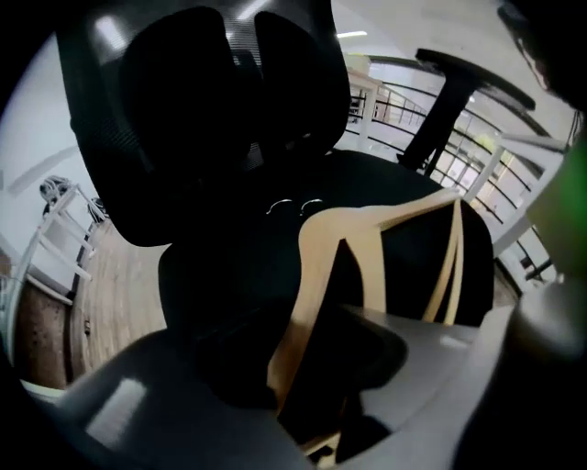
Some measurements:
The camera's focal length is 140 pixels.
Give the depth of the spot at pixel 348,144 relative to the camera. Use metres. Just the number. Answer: 1.32
